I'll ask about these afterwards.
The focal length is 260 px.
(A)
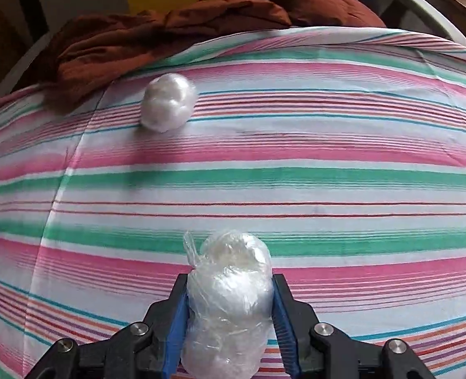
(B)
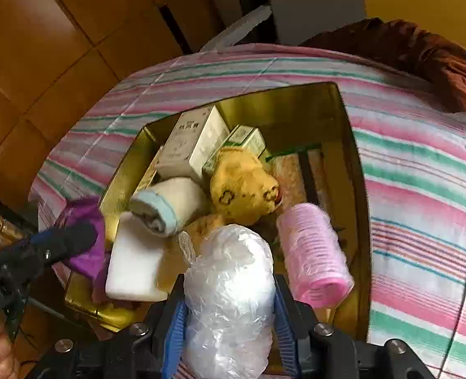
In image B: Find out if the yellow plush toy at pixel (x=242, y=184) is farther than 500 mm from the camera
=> No.
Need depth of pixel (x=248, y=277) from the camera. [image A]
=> About 96 mm.
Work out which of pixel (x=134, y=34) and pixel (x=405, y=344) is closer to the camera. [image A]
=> Pixel (x=405, y=344).
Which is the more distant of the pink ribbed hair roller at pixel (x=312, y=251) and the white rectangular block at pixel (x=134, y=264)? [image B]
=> The white rectangular block.
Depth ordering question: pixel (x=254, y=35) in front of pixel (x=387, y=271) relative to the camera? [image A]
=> No.
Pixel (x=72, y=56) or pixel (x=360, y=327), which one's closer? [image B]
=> Pixel (x=360, y=327).
